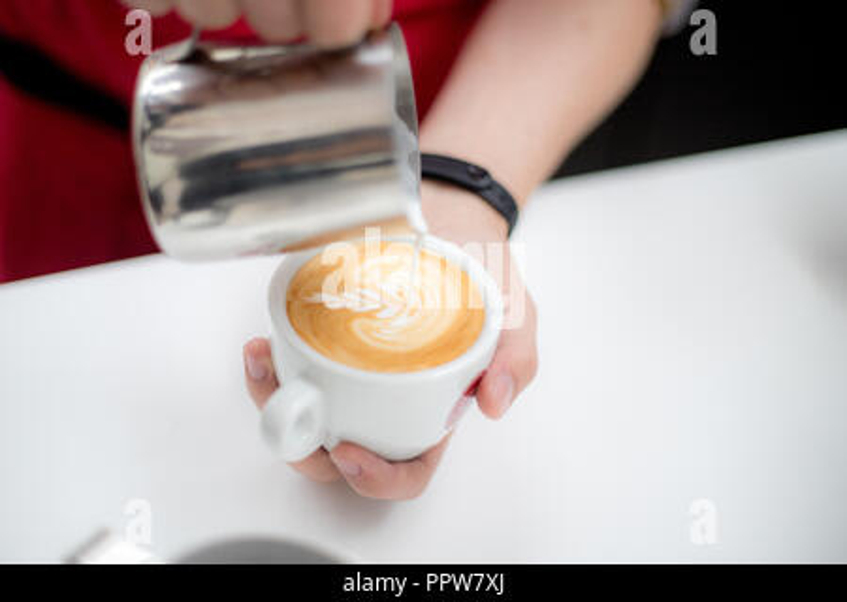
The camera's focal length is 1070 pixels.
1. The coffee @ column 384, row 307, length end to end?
83 millimetres.
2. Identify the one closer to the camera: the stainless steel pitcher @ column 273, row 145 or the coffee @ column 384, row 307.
The stainless steel pitcher.
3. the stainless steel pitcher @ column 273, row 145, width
94 millimetres.
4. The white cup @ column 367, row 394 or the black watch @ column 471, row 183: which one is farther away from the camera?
The black watch.
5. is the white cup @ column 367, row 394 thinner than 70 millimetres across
Nope.
